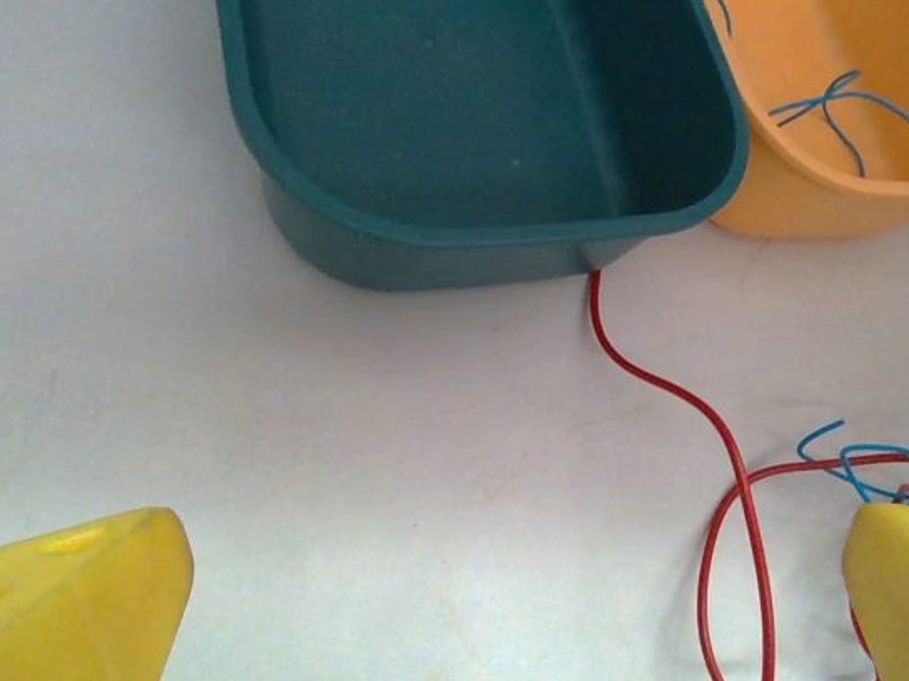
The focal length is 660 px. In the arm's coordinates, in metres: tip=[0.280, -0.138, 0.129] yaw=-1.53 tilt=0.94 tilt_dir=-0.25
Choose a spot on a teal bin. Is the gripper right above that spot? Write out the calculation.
Teal bin: at (482, 92)
Spot straight below the gripper: (370, 572)
Offset right in the picture ≈ 0.029 m
Offset up in the picture ≈ 0.182 m
Picture right, in the arm's axes = (cos(yaw), sin(yaw)) = (cos(-1.53), sin(-1.53)) = (0.041, -0.999)
Picture up, in the arm's axes = (-sin(yaw), cos(yaw)) = (0.999, 0.041)
Move = offset right * picture right + offset up * picture up = 0.029 * (0.041, -0.999) + 0.182 * (0.999, 0.041) = (0.183, -0.022) m
Target = tip + move = (0.280, -0.138) + (0.183, -0.022) = (0.463, -0.160) m
Distance to move = sqrt(0.183^2 + (-0.022)^2) = 0.184 m
Lined up (within 0.02 m)? 0.184 >= 0.02, so no
